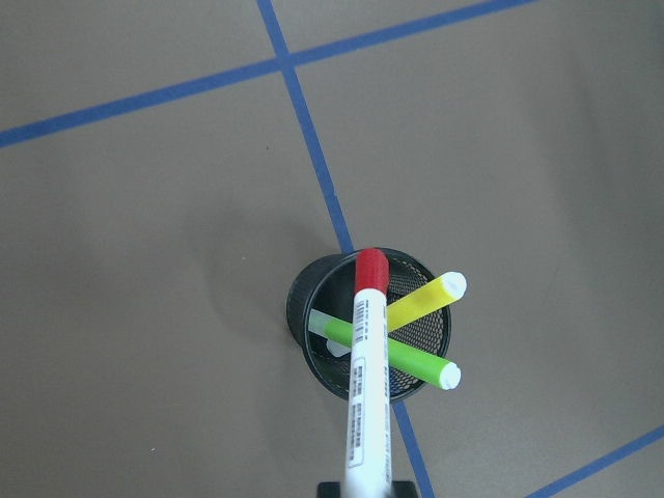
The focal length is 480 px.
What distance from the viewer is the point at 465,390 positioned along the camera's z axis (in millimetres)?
405

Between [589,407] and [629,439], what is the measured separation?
54 mm

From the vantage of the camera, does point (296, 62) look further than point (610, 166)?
No

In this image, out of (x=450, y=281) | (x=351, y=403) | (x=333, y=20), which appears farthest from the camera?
(x=333, y=20)

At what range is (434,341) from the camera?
31.0 cm

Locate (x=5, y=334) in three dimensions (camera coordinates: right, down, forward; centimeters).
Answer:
(-22.7, 5.8, 33.3)

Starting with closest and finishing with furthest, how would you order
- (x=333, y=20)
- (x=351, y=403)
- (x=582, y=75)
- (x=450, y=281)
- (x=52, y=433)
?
1. (x=351, y=403)
2. (x=450, y=281)
3. (x=52, y=433)
4. (x=333, y=20)
5. (x=582, y=75)

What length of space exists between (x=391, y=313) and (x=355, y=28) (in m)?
0.24

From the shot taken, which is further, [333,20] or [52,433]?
[333,20]

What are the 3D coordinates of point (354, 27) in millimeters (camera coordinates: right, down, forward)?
(18, -180, 387)

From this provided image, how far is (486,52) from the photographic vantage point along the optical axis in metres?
0.41

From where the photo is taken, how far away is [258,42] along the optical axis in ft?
1.22

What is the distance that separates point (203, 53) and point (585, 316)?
1.280ft

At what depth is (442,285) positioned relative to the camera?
0.885ft

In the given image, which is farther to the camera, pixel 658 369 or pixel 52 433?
pixel 658 369

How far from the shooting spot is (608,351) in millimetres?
435

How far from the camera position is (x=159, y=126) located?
0.35 metres

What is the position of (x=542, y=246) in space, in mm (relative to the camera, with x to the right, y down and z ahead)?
(184, -4, 422)

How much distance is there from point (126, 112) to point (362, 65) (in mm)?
185

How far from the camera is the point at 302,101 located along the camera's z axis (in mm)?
378

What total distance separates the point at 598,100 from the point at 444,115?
5.98 inches

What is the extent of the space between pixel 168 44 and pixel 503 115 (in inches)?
10.94

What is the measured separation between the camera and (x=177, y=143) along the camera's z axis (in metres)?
0.36
